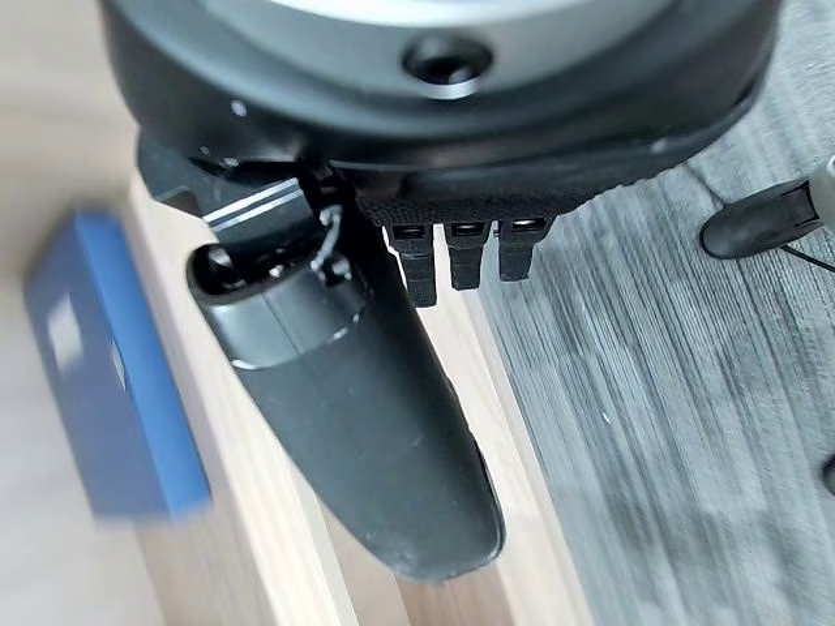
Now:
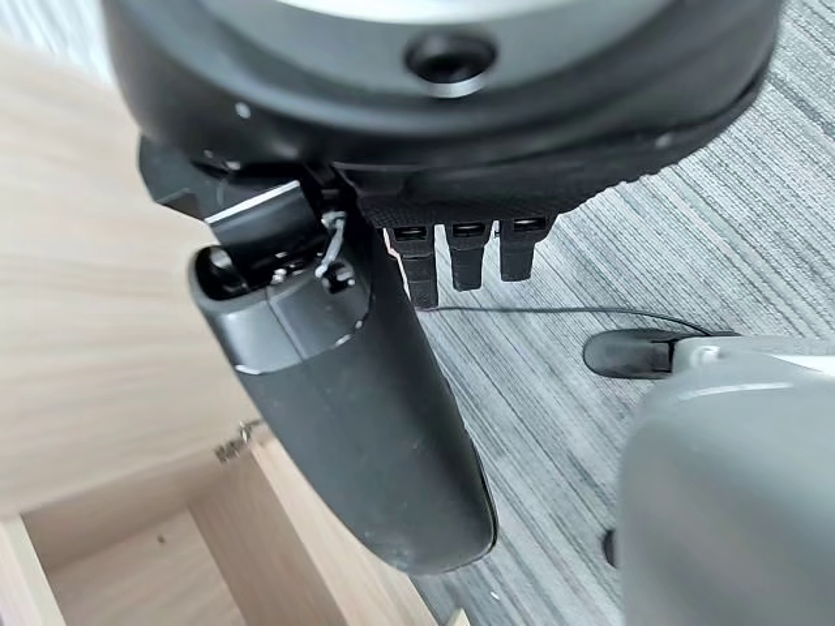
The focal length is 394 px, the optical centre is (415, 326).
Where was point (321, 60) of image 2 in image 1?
moved
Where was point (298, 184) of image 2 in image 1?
on the gripper
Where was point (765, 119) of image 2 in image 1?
out of view
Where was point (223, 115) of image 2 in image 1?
on the gripper
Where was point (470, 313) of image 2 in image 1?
hidden
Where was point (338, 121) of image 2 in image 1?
on the gripper
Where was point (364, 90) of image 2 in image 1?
moved
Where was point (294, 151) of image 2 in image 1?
on the gripper
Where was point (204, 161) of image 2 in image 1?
on the gripper
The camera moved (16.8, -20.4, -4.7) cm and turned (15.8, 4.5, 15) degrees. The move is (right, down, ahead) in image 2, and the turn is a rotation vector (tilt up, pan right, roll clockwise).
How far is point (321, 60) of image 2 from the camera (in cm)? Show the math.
In image 1: it moved, so can't triangulate
Depth ~ 4.5 cm
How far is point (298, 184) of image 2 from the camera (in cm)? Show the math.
In image 1: it moves with the camera, so can't triangulate
Depth ~ 6.2 cm
